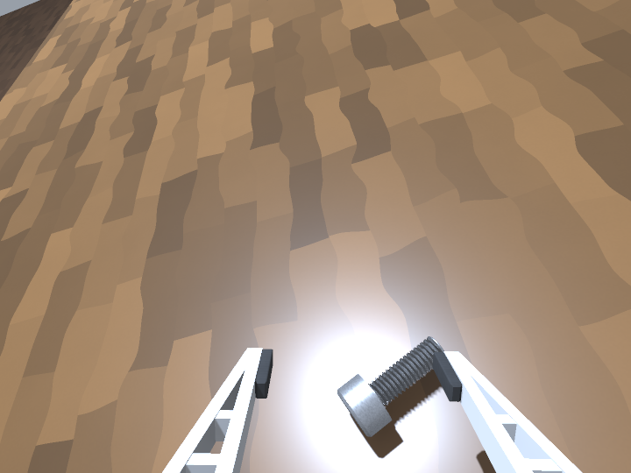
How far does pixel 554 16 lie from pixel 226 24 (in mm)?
243

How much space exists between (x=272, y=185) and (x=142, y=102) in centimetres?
16.2

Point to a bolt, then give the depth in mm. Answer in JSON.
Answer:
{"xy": [386, 387], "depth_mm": 128}

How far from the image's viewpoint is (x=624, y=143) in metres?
0.171

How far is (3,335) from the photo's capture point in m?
0.206

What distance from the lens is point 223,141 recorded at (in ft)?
0.843

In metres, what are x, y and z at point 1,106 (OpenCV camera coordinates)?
(-0.275, -0.114, 0.406)

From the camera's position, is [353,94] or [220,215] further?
[353,94]

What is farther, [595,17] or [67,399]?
[595,17]

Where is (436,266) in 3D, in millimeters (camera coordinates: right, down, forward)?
(42, 10, 161)

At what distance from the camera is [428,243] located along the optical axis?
6.62 inches

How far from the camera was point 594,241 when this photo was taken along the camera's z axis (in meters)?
0.149

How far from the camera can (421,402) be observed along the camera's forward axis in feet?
0.434

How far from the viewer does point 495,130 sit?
0.646 ft

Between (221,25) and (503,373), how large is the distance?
34.5cm

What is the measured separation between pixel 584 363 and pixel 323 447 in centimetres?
7.6

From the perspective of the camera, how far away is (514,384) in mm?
128

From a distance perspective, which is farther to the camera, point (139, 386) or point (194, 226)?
point (194, 226)
